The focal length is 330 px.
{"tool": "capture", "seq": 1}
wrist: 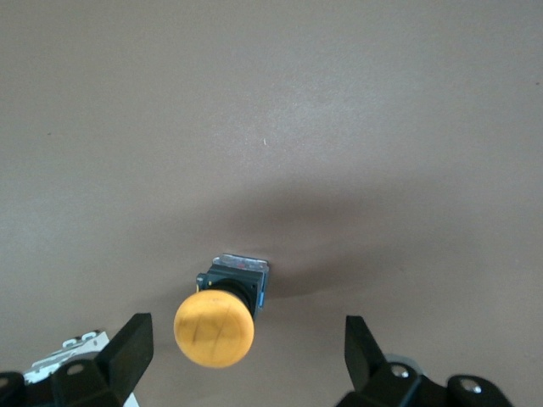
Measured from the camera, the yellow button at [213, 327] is 15 centimeters away.
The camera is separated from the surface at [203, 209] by 23 centimeters.
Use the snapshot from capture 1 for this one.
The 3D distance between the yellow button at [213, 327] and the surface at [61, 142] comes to 18 centimeters.
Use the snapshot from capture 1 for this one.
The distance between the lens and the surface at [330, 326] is 23 centimeters.
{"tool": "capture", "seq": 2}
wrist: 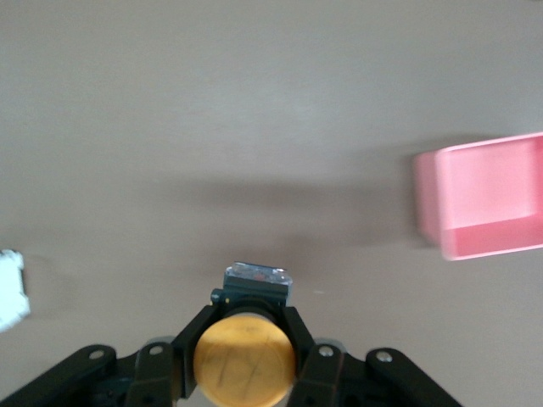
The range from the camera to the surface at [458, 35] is 34 centimeters.
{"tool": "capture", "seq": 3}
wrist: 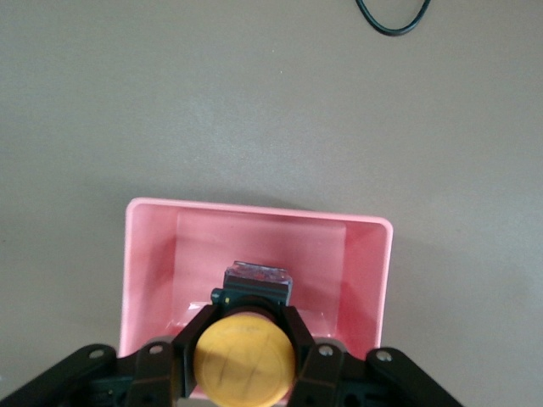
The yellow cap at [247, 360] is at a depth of 12 centimeters.
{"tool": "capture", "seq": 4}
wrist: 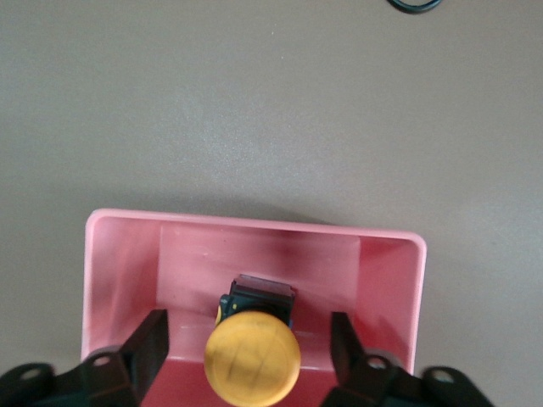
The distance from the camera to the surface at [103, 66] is 20 centimeters.
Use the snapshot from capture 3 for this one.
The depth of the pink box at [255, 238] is 25 centimeters.
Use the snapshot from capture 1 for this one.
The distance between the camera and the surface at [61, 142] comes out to 23 centimeters.
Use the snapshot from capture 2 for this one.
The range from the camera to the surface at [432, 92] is 35 centimeters.
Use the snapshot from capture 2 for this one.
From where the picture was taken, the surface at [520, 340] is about 40 centimeters away.
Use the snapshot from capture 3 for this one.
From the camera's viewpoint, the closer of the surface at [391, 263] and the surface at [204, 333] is the surface at [204, 333].
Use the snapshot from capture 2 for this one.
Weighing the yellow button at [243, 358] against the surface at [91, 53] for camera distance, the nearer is the yellow button at [243, 358].
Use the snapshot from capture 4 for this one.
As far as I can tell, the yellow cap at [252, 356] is 13 centimeters from the camera.
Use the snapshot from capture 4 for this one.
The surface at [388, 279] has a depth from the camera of 17 centimeters.
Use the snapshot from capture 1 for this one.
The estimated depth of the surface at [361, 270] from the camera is 22 centimeters.
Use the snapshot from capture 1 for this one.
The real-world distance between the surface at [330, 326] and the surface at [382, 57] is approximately 18 centimeters.
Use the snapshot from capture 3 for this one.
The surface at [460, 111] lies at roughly 25 centimeters from the camera.
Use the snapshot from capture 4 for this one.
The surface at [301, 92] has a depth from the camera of 21 centimeters.
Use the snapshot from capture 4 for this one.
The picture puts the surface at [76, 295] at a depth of 21 centimeters.
